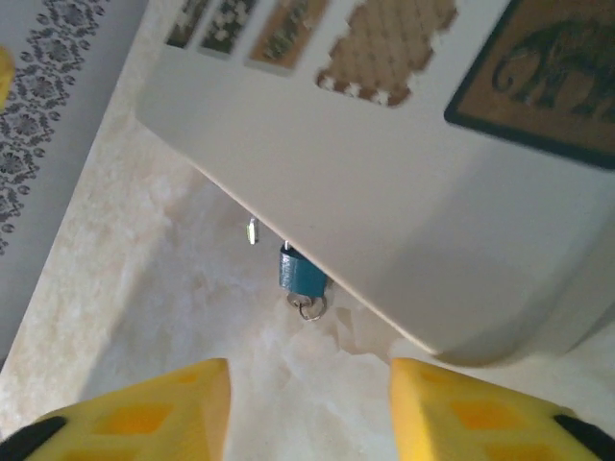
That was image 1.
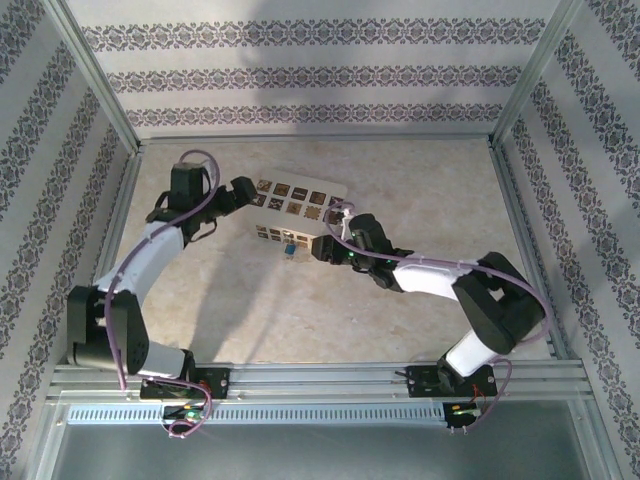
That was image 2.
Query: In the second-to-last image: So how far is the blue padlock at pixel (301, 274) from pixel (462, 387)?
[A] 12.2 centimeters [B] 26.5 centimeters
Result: [A] 12.2 centimeters
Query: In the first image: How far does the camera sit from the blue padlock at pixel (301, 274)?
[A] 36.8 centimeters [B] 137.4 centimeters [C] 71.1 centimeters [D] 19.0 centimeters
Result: [D] 19.0 centimeters
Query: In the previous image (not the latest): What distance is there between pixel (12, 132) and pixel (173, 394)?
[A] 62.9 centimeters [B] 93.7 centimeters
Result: [A] 62.9 centimeters
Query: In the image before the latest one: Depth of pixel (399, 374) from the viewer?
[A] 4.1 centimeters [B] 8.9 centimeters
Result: [B] 8.9 centimeters
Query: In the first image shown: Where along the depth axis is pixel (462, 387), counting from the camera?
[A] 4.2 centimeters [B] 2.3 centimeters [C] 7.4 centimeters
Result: [C] 7.4 centimeters
